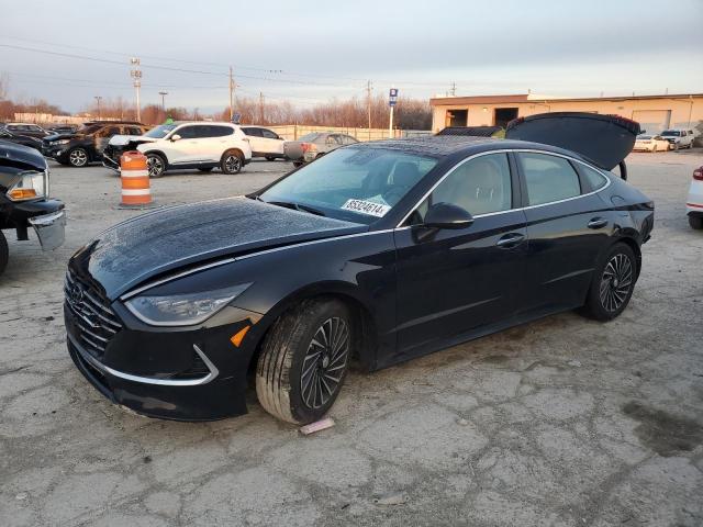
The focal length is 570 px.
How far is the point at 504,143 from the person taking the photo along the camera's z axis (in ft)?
13.9

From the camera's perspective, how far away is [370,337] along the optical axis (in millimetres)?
3346

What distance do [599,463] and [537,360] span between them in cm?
132

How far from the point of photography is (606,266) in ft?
15.8

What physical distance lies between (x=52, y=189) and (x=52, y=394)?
37.3 ft

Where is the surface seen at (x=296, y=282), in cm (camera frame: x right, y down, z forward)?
(-28, 10, 290)

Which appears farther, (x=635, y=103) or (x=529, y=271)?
(x=635, y=103)

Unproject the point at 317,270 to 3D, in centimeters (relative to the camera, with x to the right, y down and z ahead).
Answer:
(-18, 4, 299)

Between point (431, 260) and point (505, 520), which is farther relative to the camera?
point (431, 260)

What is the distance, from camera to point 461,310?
3738 millimetres

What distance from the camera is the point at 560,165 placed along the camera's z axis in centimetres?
456

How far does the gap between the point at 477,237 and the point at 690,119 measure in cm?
5441

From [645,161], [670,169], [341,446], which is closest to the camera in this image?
[341,446]

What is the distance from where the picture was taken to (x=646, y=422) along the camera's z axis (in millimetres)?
3395

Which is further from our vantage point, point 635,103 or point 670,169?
point 635,103

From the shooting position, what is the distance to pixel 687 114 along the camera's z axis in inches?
1925

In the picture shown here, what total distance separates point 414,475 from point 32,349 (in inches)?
115

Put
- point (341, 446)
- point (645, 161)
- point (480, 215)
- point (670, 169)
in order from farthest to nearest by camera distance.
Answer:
point (645, 161) → point (670, 169) → point (480, 215) → point (341, 446)

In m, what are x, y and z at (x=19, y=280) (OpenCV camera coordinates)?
(-3.34, 0.17, 5.73)

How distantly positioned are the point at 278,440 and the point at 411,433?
2.42ft

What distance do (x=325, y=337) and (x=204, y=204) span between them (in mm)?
1569

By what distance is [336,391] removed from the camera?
331 centimetres

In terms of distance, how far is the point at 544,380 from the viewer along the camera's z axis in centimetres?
391
